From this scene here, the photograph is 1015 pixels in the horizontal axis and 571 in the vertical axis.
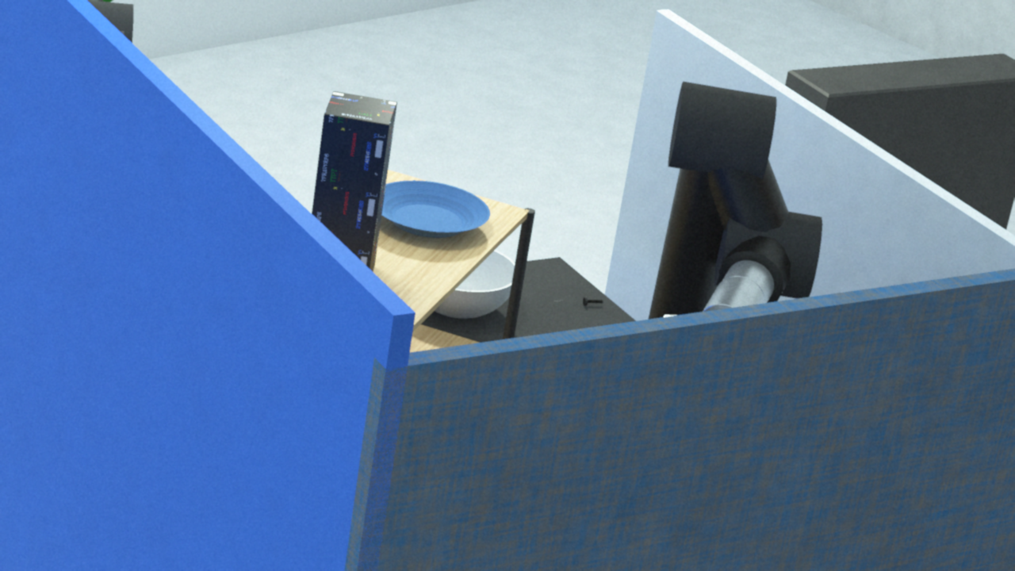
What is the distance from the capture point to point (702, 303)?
2838mm

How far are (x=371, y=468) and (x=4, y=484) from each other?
90.9 cm

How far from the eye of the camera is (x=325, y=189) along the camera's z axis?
9.209 feet

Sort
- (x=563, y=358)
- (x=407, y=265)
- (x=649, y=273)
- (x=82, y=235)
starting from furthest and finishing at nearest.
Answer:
1. (x=649, y=273)
2. (x=407, y=265)
3. (x=82, y=235)
4. (x=563, y=358)

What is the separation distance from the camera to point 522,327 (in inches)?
130.34

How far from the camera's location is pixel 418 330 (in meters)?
3.24

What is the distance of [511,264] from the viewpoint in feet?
10.97

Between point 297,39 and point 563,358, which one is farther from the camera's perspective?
point 297,39

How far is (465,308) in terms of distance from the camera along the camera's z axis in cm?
326.3

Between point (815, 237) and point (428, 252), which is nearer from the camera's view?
point (815, 237)

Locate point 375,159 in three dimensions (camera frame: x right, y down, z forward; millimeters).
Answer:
(-149, -142, 2786)

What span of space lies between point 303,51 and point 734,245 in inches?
139.48

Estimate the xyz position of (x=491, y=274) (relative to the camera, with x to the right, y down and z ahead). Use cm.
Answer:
(-2.2, -1.6, 337.2)

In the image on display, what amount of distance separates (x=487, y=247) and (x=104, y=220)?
683mm

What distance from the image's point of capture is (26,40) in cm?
258.2

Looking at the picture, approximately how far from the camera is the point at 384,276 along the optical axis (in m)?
2.90

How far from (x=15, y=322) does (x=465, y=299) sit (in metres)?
0.73

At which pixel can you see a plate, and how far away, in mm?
(433, 208), 3088 mm
